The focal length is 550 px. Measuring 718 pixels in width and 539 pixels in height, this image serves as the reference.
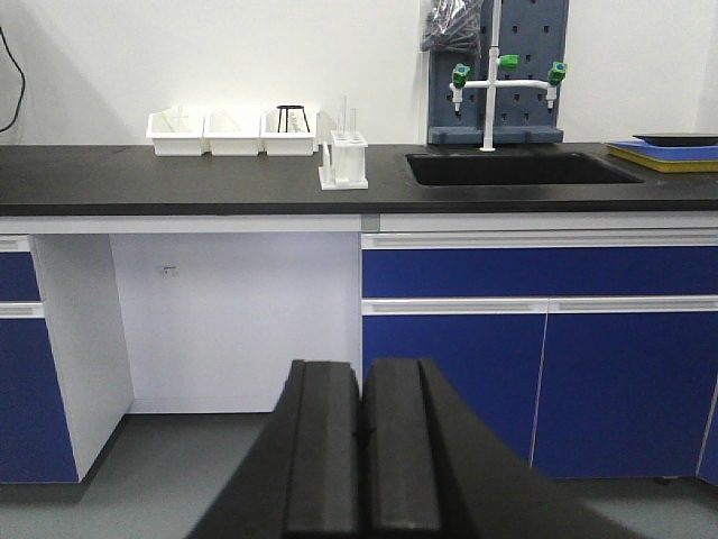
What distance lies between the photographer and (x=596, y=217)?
1.108m

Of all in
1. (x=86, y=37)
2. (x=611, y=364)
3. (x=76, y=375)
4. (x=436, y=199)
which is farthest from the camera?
(x=86, y=37)

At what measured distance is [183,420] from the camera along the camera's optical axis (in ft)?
5.356

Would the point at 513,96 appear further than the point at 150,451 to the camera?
Yes

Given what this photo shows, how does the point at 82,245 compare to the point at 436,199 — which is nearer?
the point at 436,199

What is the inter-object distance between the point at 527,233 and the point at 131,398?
4.002 feet

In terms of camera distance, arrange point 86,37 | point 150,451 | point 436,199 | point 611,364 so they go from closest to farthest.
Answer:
point 436,199 → point 611,364 → point 150,451 → point 86,37

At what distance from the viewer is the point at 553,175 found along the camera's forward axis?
159.3 cm

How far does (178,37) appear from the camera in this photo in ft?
5.548

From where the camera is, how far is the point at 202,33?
168.7 cm

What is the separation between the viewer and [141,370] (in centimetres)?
160.9

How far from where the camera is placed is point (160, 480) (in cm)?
140.2

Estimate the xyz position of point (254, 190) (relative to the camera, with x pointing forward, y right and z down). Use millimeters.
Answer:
(1183, -223, -133)

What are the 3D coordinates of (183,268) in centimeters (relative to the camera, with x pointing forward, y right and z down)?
(150.4, -47.3, 4.3)

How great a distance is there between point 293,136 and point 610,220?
85.5 centimetres

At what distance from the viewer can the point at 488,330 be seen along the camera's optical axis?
1185 mm

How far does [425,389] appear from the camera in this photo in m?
0.102

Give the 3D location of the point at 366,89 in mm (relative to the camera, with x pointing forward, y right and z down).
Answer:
(1738, 22, -512)

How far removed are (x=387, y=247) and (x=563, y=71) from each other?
67.2 centimetres

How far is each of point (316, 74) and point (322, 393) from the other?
5.679ft

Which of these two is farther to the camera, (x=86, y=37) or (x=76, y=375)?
(x=86, y=37)

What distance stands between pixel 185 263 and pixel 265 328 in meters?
0.281

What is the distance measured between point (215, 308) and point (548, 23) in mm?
1266
